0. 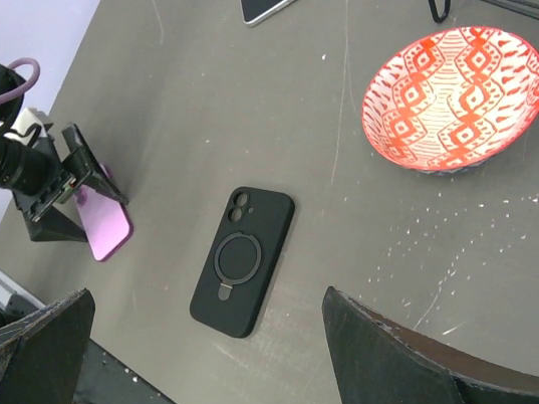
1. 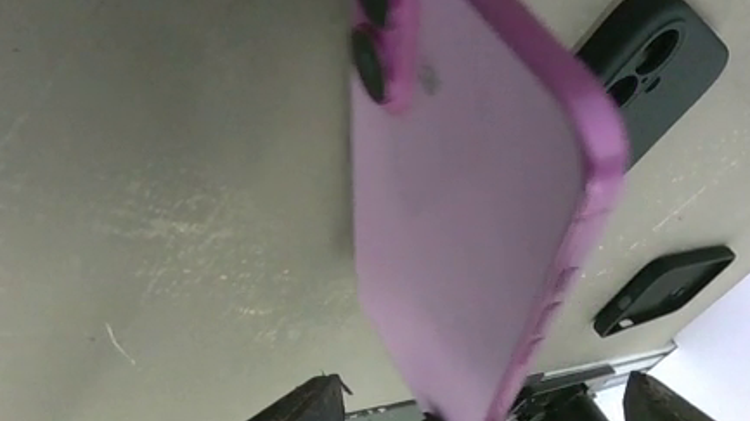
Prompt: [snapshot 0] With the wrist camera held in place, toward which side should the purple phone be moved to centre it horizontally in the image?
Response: right

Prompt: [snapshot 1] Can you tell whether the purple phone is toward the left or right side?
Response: right

